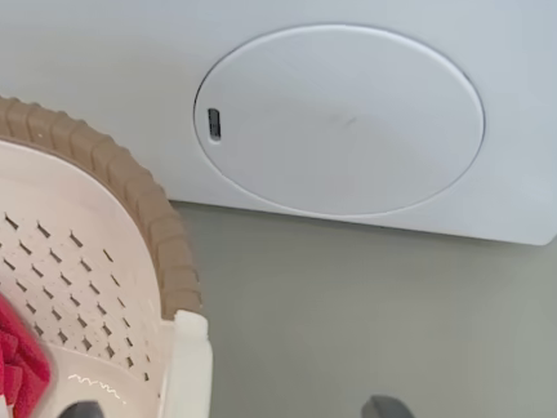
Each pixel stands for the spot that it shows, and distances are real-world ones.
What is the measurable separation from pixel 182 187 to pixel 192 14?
90mm

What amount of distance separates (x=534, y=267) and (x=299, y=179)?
0.125m

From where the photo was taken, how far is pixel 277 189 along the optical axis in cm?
30.3

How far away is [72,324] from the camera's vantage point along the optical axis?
253mm

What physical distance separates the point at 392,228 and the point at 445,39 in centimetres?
11.9

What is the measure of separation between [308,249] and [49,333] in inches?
5.26

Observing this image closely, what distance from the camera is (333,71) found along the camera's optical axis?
248 millimetres

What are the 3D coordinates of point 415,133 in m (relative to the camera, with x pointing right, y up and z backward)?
(0.054, 0.028, -0.270)

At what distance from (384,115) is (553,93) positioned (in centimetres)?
5.9

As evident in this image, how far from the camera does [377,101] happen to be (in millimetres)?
258

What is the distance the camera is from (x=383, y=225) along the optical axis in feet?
1.030

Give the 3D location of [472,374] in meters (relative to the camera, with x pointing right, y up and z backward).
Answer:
(0.089, -0.076, -0.291)

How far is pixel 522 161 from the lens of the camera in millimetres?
278

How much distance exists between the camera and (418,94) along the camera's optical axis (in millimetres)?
255

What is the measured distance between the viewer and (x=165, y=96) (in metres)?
0.263

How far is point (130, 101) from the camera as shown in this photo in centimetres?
26.6

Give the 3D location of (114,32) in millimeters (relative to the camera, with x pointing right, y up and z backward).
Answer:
(-59, 62, -242)

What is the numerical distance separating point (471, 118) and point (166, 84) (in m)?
0.116
